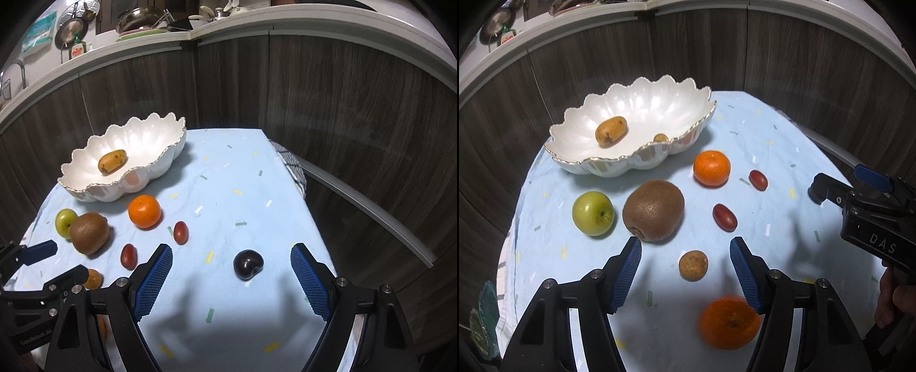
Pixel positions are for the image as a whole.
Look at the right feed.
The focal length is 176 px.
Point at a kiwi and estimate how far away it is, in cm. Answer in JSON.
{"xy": [654, 210], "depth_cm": 14.7}
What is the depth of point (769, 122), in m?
0.302
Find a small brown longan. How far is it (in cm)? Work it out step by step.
Position in the image: (693, 265)
Endpoints: (677, 265), (708, 265)
Size in the image = 708 − 677 = 31 px
Real size ≈ 2.6 cm
Depth = focal length × real size ÷ size in the image = 176 × 2.6 ÷ 31 = 14.8 cm
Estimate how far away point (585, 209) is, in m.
0.153
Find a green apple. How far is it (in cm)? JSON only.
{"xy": [592, 213], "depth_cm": 15.6}
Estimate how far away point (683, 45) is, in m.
0.423
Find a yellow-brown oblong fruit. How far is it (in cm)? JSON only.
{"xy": [611, 130], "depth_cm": 25.1}
